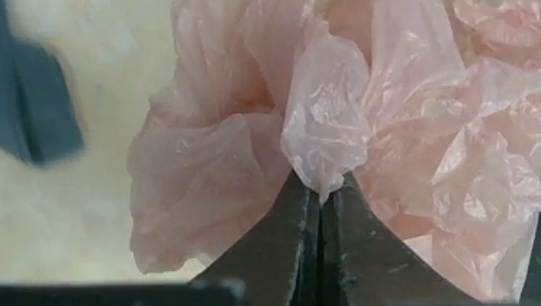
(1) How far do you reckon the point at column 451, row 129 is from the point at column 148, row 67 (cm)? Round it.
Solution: 23
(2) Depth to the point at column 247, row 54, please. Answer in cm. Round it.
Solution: 15
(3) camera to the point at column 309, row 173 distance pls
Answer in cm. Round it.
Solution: 12
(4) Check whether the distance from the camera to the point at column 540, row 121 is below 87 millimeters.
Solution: No.
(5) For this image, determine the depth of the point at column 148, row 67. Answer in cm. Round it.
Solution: 34
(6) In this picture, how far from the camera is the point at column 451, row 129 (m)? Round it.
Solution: 0.15
